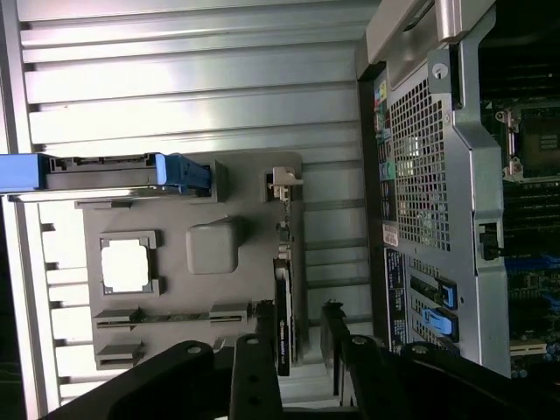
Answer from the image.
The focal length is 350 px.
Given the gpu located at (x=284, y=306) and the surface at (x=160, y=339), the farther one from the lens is the surface at (x=160, y=339).
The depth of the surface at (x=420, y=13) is 21.0 cm.
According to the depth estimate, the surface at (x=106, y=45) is 34.1 cm from the camera.
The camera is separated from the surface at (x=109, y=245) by 32.8 cm.
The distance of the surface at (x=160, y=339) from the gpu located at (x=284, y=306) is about 15.5 cm.
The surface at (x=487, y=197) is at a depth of 18.0 cm.
